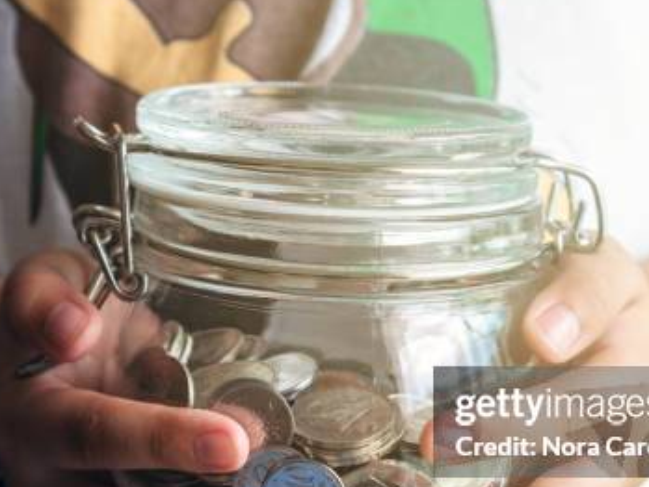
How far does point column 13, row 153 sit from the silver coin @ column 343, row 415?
roughly 180 mm
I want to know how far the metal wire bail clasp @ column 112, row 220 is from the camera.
roughly 408 mm
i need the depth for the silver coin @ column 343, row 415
roughly 381 mm
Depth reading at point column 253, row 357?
roughly 397 mm
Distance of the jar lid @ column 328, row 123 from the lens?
roughly 415 mm
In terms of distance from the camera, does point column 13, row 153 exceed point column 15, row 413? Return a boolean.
true
